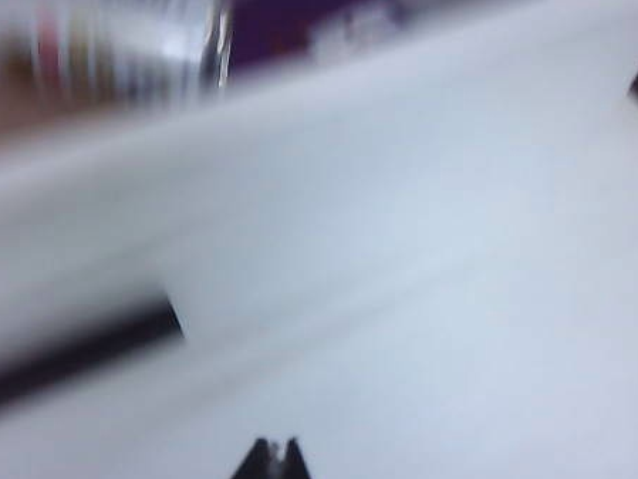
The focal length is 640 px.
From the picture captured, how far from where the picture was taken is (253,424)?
439mm

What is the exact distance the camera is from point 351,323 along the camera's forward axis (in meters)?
0.481

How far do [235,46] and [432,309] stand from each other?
0.249m

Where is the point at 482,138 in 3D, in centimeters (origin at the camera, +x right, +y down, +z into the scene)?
(6.9, -4.3, 27.0)

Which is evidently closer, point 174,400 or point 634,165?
point 174,400

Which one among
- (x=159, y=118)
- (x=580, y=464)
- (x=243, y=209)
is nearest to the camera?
(x=159, y=118)

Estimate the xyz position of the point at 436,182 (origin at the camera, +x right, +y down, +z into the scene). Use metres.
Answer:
(0.053, -0.026, 0.288)

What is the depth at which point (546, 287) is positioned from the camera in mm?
504

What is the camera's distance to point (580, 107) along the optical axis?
29.1 centimetres

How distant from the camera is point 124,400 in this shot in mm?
443

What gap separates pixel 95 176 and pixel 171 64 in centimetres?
17.7

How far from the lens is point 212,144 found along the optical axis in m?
0.189

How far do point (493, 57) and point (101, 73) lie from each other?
0.211 meters

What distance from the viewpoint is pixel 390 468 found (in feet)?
1.404

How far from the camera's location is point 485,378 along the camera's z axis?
46.3 centimetres

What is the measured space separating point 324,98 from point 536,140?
0.141 m

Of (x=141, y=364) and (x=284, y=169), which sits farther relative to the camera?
(x=141, y=364)

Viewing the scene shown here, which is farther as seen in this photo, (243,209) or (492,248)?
(492,248)

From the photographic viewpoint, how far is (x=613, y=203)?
0.550m

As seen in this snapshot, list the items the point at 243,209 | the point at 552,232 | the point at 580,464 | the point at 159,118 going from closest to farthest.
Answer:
the point at 159,118
the point at 243,209
the point at 580,464
the point at 552,232

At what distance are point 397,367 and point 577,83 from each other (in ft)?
0.846

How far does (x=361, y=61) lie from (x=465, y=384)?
0.313 m

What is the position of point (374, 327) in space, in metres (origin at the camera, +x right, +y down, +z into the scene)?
(0.041, 0.065, 0.480)
